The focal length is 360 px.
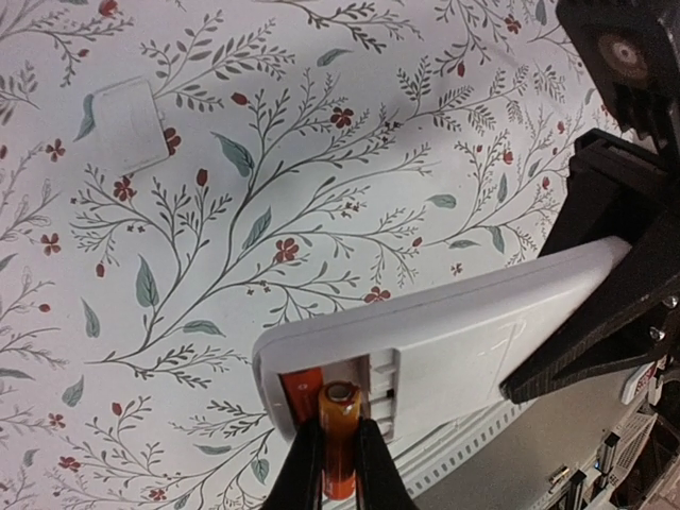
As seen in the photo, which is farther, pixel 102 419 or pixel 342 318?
pixel 102 419

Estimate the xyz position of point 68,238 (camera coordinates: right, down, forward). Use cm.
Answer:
(-15.6, -0.6, 17.1)

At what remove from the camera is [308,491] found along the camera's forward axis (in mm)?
61

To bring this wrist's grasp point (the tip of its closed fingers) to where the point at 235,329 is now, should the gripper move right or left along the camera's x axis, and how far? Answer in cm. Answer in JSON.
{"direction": "left", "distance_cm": 6.5}

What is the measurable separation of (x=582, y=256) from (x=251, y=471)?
277mm

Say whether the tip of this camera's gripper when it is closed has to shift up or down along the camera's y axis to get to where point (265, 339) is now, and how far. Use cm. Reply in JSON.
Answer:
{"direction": "up", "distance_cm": 3.2}

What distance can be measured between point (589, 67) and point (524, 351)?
0.283 ft

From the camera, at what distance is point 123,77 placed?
162 mm

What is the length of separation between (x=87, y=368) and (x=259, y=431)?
0.433 ft

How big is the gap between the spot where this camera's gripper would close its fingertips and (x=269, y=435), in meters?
0.185

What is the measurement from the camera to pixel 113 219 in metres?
0.179

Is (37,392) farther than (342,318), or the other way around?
(37,392)

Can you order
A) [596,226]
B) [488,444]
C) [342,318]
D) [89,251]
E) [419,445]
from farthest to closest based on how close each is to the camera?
[488,444], [419,445], [89,251], [596,226], [342,318]

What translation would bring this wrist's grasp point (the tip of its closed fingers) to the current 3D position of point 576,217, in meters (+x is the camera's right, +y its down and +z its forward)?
(0.085, -0.064, 0.017)

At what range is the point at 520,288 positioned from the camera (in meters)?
0.086

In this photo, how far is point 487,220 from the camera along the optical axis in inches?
10.55

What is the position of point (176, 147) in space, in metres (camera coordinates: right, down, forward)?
(-0.089, -0.057, 0.184)

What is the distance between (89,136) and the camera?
6.44 inches

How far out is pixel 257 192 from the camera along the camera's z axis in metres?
0.205

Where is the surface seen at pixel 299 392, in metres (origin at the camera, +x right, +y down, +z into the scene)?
(-0.009, 0.034, 0.082)

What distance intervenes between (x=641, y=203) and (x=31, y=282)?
0.996ft

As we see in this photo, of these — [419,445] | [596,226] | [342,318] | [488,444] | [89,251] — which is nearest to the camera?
[342,318]

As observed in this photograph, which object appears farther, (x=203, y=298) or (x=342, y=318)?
(x=203, y=298)

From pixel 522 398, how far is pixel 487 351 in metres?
0.034

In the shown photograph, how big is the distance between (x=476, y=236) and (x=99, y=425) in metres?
0.318

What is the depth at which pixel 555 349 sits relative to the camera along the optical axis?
9.4 centimetres

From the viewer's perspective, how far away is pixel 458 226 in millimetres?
259
